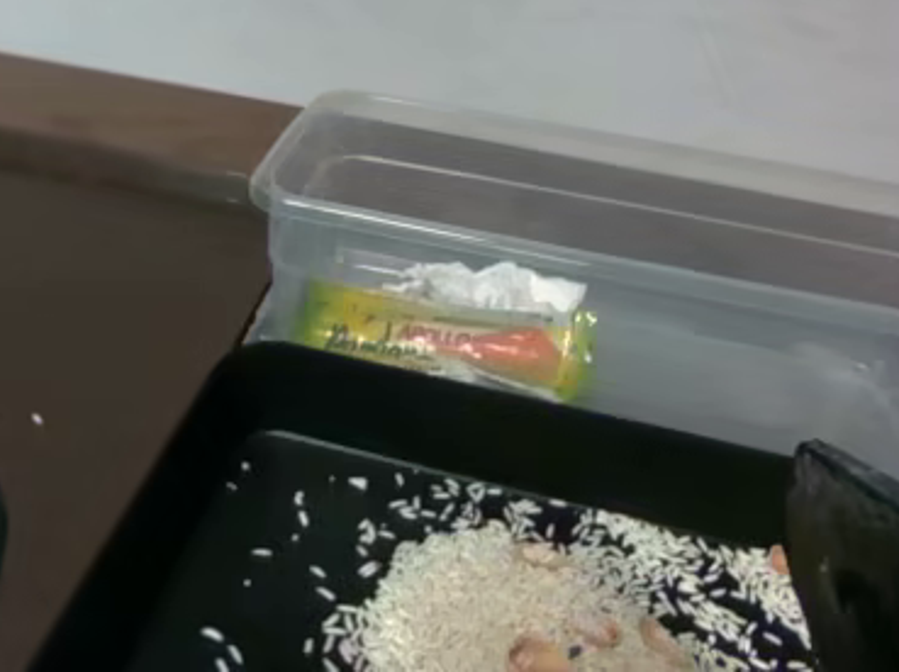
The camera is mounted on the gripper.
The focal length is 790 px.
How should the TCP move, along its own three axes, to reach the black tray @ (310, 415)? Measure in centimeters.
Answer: 2.8 cm to the left, 13.0 cm down, 18.9 cm forward
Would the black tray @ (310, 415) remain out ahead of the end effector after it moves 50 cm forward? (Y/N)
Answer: N
